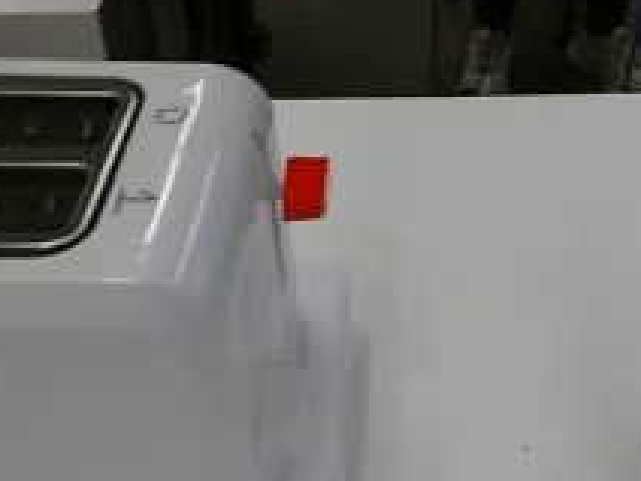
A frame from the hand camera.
Query: camera to pixel (482, 349) distance pls
a. 23 inches
b. 47 inches
Result: a
Query: What is the depth value of pixel (74, 34)?
a. 54 inches
b. 24 inches
c. 36 inches
d. 81 inches
Result: a
Query: Range to pixel (49, 279)?
a. 9 inches
b. 13 inches
Result: b
Query: From pixel (74, 34), how far is pixel (421, 276)?
a. 17 inches
b. 74 inches
c. 36 inches
Result: c
Query: Depth estimate for pixel (421, 276), please.
a. 41 inches
b. 111 inches
c. 25 inches
d. 67 inches
Result: c
